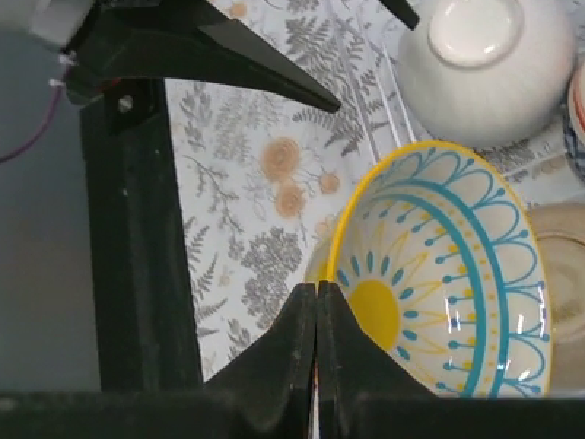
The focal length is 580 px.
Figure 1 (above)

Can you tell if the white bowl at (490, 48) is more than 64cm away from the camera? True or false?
false
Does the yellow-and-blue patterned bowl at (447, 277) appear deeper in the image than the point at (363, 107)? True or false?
false
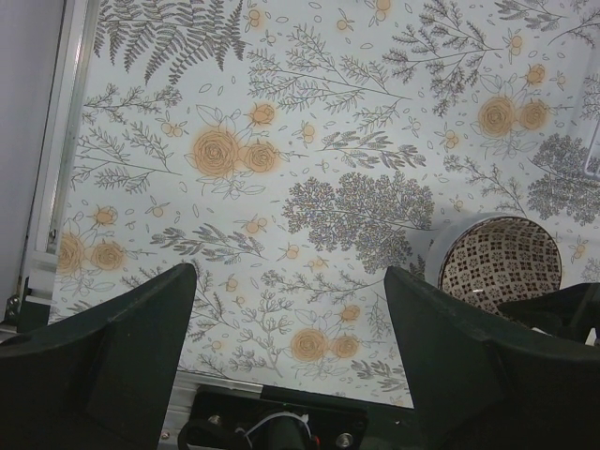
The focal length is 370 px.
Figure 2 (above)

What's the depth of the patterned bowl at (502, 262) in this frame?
It's about 36.2cm away.
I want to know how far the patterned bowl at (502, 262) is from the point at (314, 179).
It comes to 20.4cm.
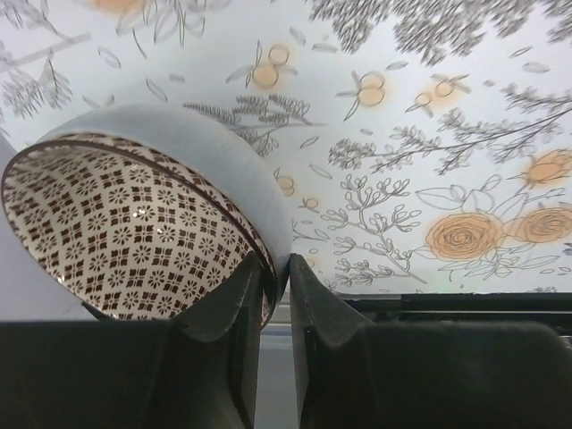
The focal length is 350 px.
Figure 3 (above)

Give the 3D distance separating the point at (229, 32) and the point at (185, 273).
They're about 12.1cm apart.
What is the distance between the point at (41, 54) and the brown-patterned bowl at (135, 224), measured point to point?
Approximately 9.4cm.
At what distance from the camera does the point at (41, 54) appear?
Approximately 16.8cm.
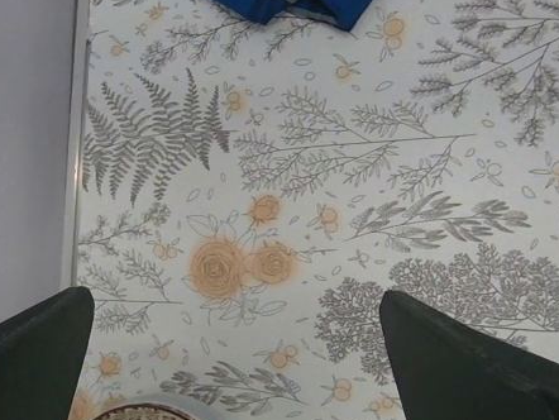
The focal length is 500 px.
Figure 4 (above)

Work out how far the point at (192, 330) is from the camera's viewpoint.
About 35.9cm.
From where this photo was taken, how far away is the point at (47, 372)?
The point at (47, 372) sits about 11.0cm away.
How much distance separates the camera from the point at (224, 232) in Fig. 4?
About 35.9cm from the camera.
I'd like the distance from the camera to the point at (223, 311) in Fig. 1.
Roughly 50.3cm from the viewpoint.
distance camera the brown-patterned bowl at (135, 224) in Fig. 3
About 18.6cm from the camera.
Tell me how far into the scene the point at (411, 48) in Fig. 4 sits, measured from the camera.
Its depth is about 33.8cm.
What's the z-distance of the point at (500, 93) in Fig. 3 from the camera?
Depth: 14.5cm.
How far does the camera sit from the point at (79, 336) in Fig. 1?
Estimated at 59.0cm.
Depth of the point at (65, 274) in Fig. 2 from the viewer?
That's 34.7cm.
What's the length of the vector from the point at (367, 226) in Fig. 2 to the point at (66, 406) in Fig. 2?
roughly 33.1cm
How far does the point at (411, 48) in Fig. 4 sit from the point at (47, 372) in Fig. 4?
Approximately 30.3cm.
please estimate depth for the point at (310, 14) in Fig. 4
Roughly 35.0cm from the viewpoint.
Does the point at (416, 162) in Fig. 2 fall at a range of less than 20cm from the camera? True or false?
false
